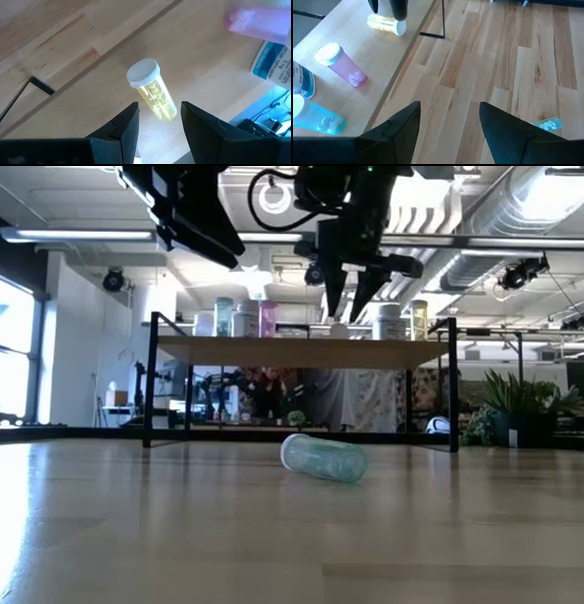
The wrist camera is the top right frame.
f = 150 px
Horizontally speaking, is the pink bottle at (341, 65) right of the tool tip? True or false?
False.
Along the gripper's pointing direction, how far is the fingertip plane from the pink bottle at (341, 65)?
~0.064 meters.
